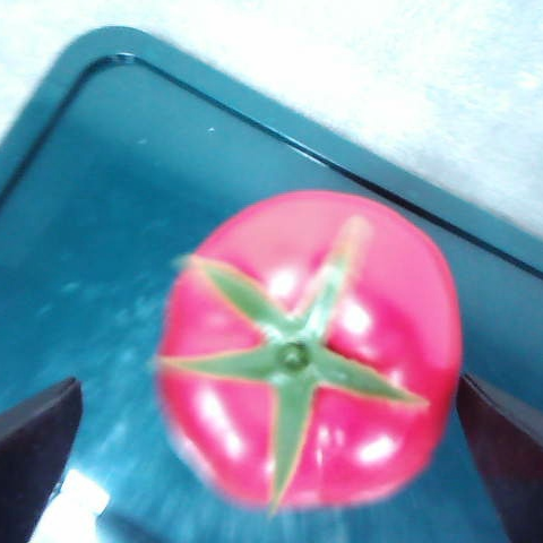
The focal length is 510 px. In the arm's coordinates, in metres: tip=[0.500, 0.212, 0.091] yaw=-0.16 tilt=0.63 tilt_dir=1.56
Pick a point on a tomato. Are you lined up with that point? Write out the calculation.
Tomato: pixel (311, 352)
Where the gripper would land, going straight down: (273, 392)
Gap right in the picture ≈ 0.009 m
Gap up in the picture ≈ 0.007 m
Picture right, in the arm's axes = (cos(yaw), sin(yaw)) = (cos(-0.16), sin(-0.16)) = (0.987, -0.159)
Picture up, in the arm's axes = (-sin(yaw), cos(yaw)) = (0.159, 0.987)
Move = gap right · picture right + gap up · picture up = 0.009 · (0.987, -0.159) + 0.007 · (0.159, 0.987) = (0.010, 0.005) m
New position = tip + move = (0.500, 0.212) + (0.010, 0.005) = (0.510, 0.217) m
Length of the move = √(0.010² + 0.005²) = 0.011 m
Lined up (within 0.02 m)? 0.011 < 0.02, so yes
